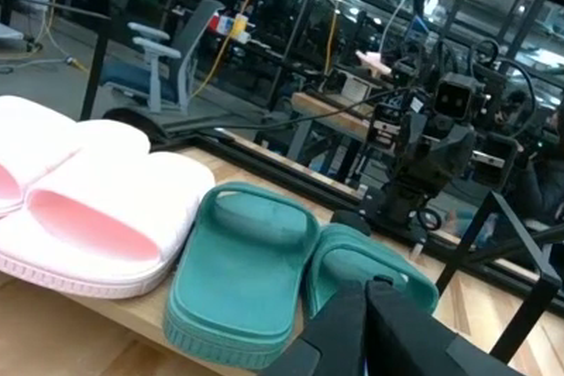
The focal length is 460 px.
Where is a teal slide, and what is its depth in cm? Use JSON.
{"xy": [253, 238], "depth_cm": 34.5}
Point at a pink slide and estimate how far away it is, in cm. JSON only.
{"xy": [90, 241], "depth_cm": 28.9}
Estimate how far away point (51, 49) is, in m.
3.561
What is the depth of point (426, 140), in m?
0.592
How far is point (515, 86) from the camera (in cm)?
59.5
